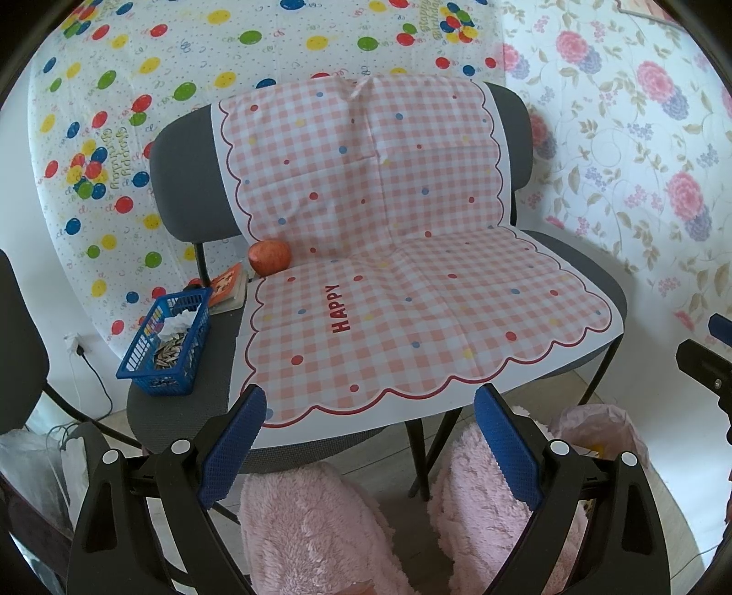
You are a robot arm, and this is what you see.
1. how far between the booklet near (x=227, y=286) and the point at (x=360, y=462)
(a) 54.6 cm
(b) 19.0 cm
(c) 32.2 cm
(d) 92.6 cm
(a) 54.6 cm
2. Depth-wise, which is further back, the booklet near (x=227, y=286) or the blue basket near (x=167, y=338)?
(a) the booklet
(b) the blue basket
(a) the booklet
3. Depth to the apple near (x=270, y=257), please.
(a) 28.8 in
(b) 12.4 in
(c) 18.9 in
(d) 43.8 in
(c) 18.9 in
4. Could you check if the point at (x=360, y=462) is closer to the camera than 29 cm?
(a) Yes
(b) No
(b) No
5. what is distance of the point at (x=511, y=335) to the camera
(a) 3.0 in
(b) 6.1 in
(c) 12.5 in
(c) 12.5 in
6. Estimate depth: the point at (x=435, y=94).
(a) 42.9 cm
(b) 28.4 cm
(a) 42.9 cm
